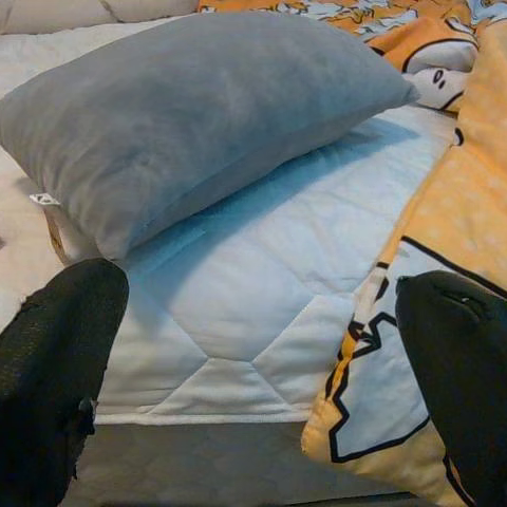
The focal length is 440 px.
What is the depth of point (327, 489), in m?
0.484
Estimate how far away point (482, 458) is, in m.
0.069
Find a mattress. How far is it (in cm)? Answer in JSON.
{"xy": [241, 305], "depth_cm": 36.8}
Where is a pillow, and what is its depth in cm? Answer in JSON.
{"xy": [141, 132], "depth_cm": 32.1}
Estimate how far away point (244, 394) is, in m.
0.367
